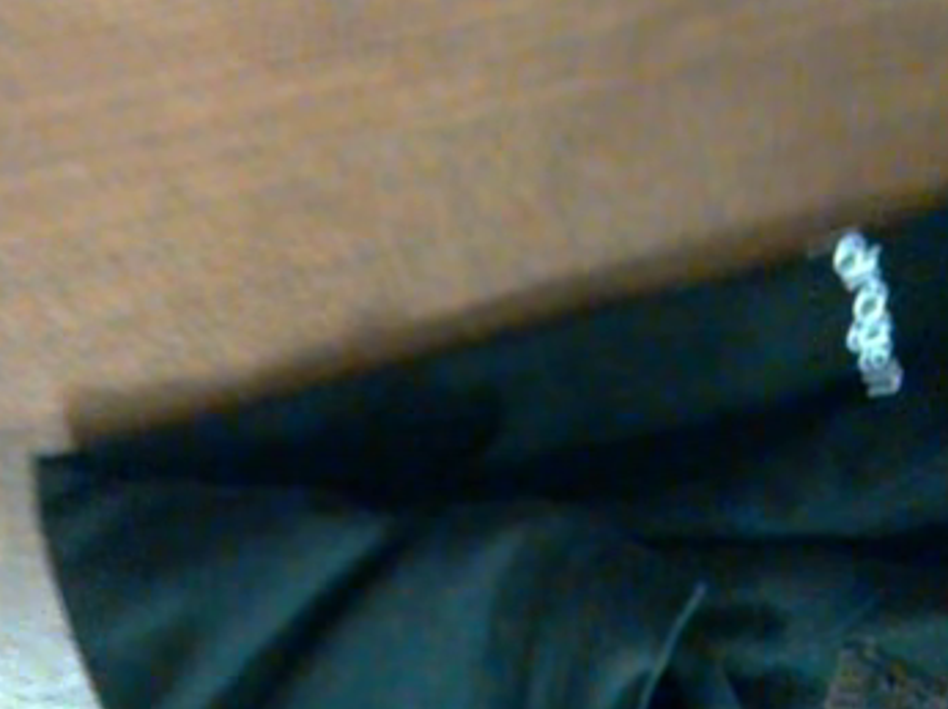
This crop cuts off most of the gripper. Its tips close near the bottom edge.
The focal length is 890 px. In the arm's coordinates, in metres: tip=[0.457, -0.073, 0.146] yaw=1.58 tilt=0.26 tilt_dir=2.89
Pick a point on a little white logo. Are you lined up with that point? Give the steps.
Little white logo: at (856, 253)
Spot straight below the gripper: (375, 389)
Error right in the picture ≈ 0.133 m
Error up in the picture ≈ 0.039 m
Picture right, in the arm's axes = (cos(yaw), sin(yaw)) = (cos(1.58), sin(1.58)) = (-0.009, 1.000)
Picture up, in the arm's axes = (-sin(yaw), cos(yaw)) = (-1.000, -0.009)
Move = error right × picture right + error up × picture up = 0.133 × (-0.009, 1.000) + 0.039 × (-1.000, -0.009) = (-0.040, 0.133) m
Goal = tip + move = (0.457, -0.073) + (-0.040, 0.133) = (0.417, 0.060) m
Distance to move = √((-0.040)² + 0.133²) = 0.139 m
Lined up (within 0.02 m)? 0.139 ≥ 0.02, so no
